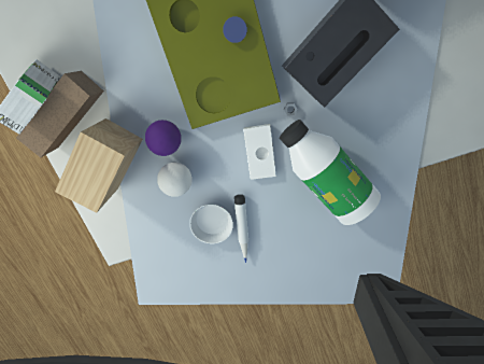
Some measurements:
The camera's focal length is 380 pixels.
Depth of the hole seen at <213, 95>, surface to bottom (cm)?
0.4
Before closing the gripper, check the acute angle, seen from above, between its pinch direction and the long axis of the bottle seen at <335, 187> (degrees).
46
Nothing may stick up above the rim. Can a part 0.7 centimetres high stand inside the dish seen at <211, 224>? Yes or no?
Yes
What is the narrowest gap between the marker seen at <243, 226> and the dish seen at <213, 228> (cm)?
0.6
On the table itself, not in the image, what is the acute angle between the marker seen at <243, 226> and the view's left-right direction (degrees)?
85
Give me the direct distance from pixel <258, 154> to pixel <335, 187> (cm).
9.8
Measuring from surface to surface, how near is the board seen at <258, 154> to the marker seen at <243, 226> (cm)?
2.2
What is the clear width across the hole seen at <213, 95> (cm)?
3.8
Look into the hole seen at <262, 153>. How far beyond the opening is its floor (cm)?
0.6
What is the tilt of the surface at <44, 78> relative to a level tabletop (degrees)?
90
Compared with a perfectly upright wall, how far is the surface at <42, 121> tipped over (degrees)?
90
